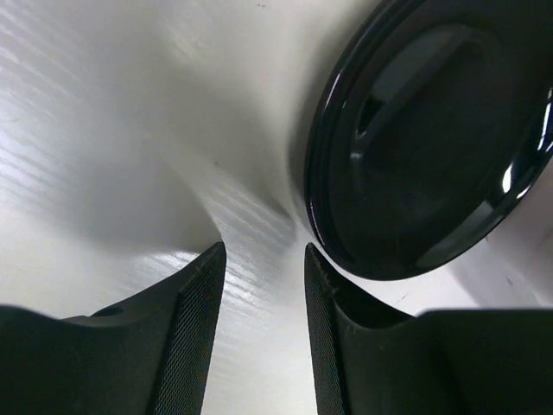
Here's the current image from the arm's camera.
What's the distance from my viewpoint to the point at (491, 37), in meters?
Maybe 0.129 m.

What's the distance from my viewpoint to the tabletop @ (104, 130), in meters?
Maybe 0.106 m.

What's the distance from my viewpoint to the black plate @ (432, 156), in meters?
Maybe 0.153 m.

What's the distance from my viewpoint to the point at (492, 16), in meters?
Maybe 0.123 m.

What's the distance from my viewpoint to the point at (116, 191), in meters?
Maybe 0.117 m.

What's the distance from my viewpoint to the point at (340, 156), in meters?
Maybe 0.133 m.

